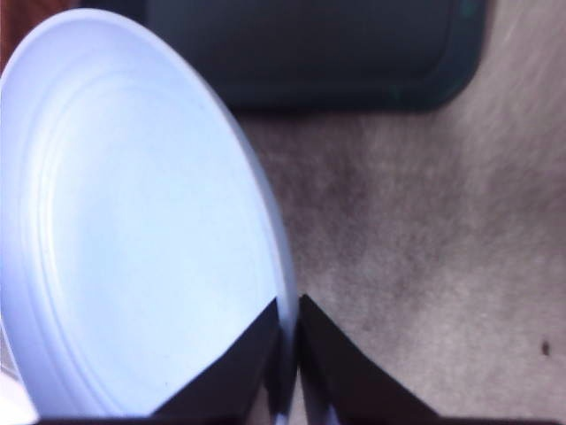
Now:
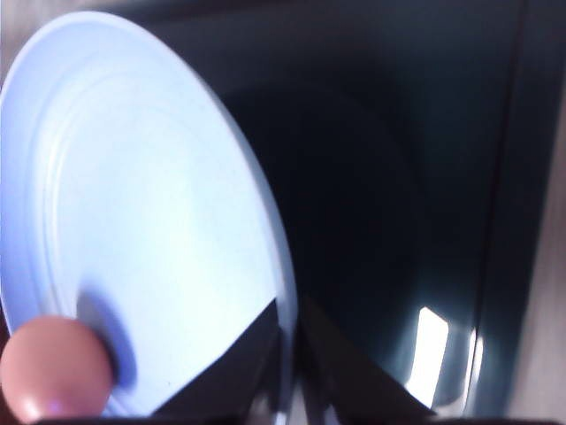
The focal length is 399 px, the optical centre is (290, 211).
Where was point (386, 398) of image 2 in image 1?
on the gripper
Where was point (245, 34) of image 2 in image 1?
out of view
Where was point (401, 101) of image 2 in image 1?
out of view
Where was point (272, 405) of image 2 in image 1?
on the gripper
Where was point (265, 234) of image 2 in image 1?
moved
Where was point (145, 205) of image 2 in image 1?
out of view
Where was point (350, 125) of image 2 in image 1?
out of view
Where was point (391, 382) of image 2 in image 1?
on the gripper
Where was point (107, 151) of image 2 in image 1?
out of view
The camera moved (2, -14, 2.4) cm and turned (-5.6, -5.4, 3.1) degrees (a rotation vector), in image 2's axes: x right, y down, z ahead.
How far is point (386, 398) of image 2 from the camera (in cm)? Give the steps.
Same point in image 1: it moves with the camera, so can't triangulate
Depth ≈ 7.0 cm
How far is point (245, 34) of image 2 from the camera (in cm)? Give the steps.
Same point in image 1: out of view, so can't triangulate
Depth ≈ 17.0 cm
